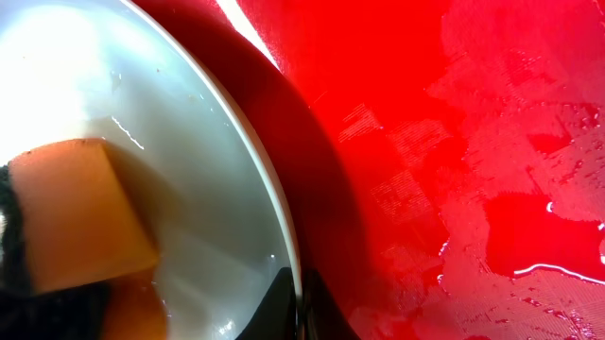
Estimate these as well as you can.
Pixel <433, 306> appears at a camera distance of 0.086 m.
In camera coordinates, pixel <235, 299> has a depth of 0.107 m.
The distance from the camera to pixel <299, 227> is 0.094 m.
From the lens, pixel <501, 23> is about 0.064 m away.
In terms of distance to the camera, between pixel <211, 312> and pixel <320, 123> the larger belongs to pixel <211, 312>.
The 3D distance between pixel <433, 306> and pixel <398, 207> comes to 0.031 m.
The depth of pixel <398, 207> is 0.082 m.
